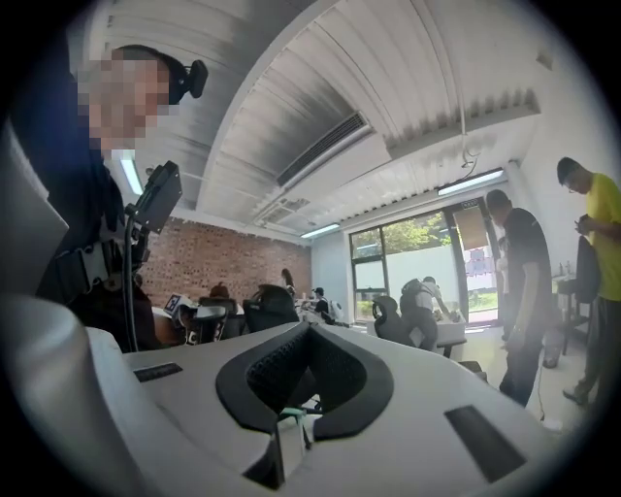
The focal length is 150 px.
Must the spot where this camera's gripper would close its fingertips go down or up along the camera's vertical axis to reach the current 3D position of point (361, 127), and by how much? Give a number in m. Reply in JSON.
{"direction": "up", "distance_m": 1.698}

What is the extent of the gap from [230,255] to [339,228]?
4.343 m

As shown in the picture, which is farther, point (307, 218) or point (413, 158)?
point (307, 218)

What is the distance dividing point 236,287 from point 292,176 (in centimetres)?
398.7

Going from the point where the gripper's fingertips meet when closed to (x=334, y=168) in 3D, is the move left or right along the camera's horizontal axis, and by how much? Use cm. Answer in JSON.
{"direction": "right", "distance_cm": 52.3}

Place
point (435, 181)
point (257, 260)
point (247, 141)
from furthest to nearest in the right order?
point (257, 260) → point (435, 181) → point (247, 141)

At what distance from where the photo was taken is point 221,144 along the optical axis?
2.017 m

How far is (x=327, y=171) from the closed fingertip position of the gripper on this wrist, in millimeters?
2916

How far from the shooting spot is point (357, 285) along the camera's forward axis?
567.1 cm

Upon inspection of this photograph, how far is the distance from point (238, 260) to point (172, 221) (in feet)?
8.270

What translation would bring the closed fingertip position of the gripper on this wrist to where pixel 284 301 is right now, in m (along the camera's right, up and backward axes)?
(-0.174, -0.414, -1.048)

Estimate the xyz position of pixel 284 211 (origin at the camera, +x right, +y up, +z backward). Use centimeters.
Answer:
(-74.5, 115.1, -486.0)

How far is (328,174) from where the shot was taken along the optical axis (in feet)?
8.804

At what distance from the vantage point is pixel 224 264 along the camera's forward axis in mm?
4479

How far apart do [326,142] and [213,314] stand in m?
2.564

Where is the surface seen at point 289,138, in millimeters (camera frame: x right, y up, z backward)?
(-312, 1958, -2324)

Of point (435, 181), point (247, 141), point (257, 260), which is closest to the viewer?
point (247, 141)

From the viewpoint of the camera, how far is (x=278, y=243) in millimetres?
6158

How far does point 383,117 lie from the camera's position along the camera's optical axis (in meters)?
1.816

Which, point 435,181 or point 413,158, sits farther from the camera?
point 435,181

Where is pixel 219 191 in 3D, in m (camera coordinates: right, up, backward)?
(-2.471, 1.515, -3.666)

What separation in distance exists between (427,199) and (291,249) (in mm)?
5567

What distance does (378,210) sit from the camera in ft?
16.021

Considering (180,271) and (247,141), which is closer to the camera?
(247,141)

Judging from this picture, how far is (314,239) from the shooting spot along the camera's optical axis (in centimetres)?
730.8

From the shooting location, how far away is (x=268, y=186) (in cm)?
371.0

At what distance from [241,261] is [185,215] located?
243.6 cm
